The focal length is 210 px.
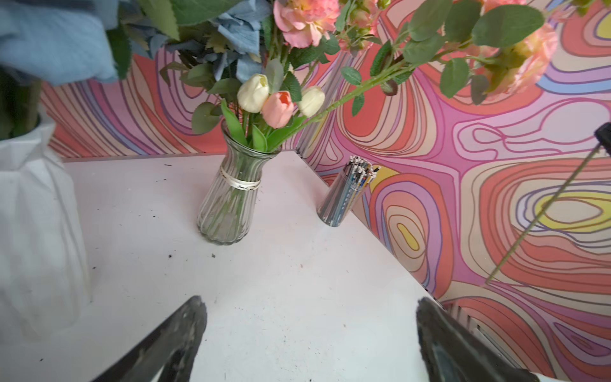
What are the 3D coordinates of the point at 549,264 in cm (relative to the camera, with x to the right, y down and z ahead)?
(57.1, 16.8, 50.1)

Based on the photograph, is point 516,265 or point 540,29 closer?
point 540,29

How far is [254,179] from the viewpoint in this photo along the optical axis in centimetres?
35.9

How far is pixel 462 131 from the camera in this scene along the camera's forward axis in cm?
56.8

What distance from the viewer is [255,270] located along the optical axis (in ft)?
1.35

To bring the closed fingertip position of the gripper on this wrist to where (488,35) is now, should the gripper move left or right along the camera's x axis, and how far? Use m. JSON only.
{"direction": "right", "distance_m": 0.172}

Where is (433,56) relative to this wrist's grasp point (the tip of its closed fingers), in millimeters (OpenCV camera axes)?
(134, -180, 131)

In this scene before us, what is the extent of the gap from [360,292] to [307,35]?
48.2 centimetres

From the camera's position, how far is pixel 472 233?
0.59 m

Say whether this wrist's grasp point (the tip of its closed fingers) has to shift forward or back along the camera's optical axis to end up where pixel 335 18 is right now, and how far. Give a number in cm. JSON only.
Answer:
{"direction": "forward", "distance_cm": 12.0}

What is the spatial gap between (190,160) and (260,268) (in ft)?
1.07

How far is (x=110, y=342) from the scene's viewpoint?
25.8 centimetres

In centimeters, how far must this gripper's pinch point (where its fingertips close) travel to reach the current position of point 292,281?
36.3

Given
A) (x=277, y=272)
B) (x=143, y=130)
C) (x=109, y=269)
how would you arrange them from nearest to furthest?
(x=109, y=269), (x=277, y=272), (x=143, y=130)

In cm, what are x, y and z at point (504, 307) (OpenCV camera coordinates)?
(52.7, 30.0, 56.9)

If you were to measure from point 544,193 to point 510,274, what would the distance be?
0.21 m

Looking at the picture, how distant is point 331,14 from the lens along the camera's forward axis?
209 millimetres

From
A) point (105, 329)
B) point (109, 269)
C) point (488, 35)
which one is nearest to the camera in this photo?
point (488, 35)

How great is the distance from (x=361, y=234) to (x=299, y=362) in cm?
39.8

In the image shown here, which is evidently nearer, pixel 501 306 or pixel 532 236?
pixel 532 236

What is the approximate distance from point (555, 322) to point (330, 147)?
0.75 meters

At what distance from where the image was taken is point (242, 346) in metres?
0.32

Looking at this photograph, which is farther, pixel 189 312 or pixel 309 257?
pixel 309 257

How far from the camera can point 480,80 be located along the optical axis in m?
0.26

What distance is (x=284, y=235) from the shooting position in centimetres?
51.4

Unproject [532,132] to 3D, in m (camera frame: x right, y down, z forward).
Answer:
(0.513, -0.118, 0.485)

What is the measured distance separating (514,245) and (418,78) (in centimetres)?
48.0
